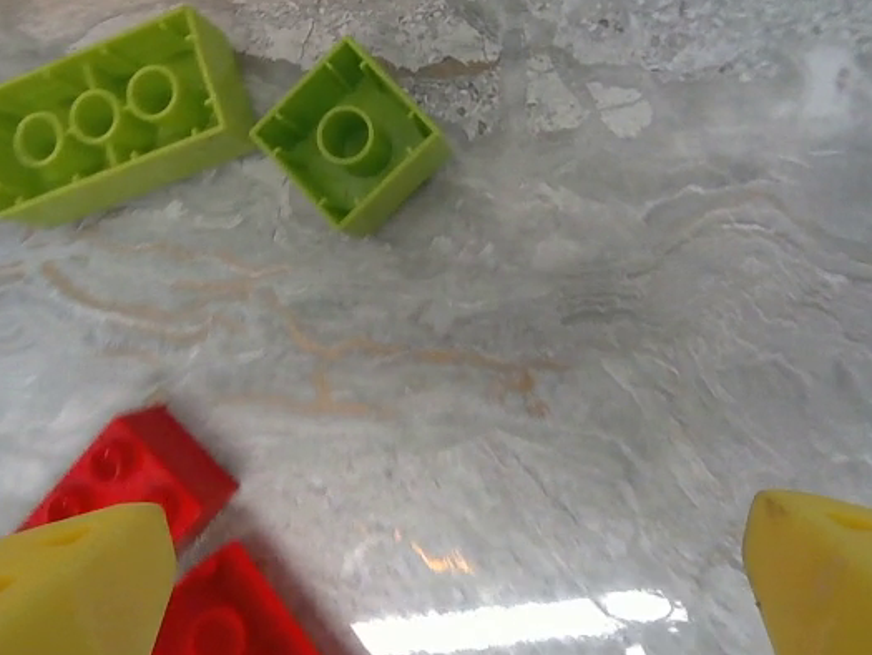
What's the straight-line gap from fingertip to the red lego seen at (143, 458) in inches? A rough figure will do. Just the number. Answer: 4
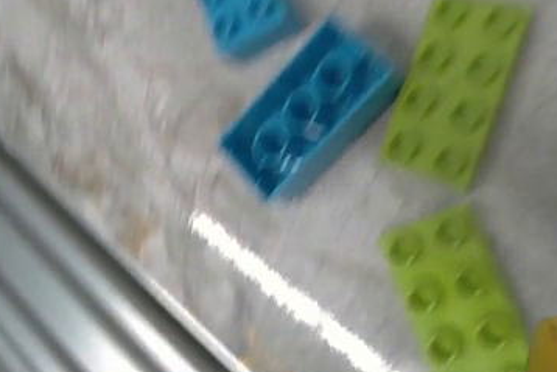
What's the straight-line gap from fingertip to the blue brick seen at (335, 86) in inches? A rough figure will do. Just the number. Answer: 5
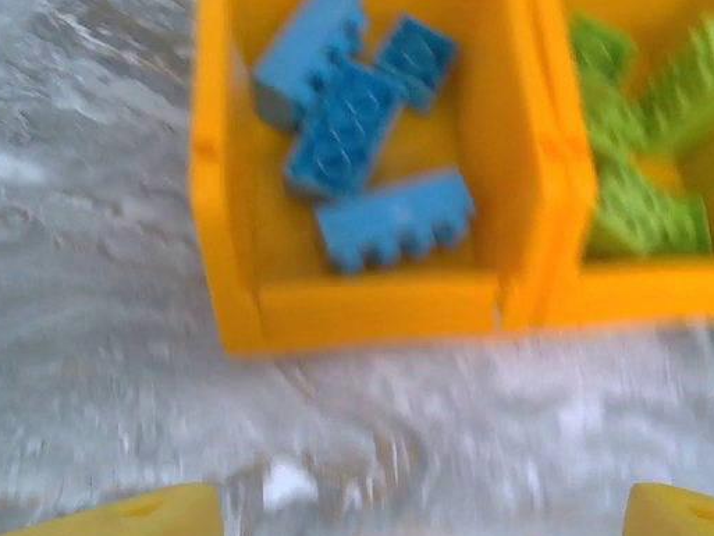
What's the straight-line gap from fingertip to the blue lego seen at (418, 54) in inches? A rough figure will do. Just the number. Answer: 9
